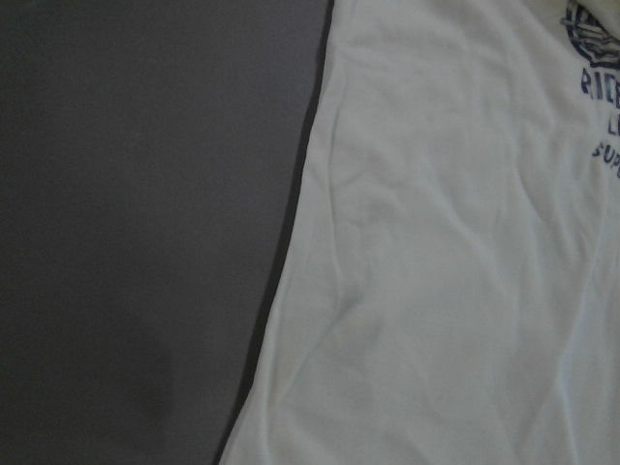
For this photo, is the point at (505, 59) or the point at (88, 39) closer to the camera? The point at (88, 39)
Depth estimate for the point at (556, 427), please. Approximately 0.210 metres
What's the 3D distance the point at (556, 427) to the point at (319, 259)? Approximately 0.139 metres
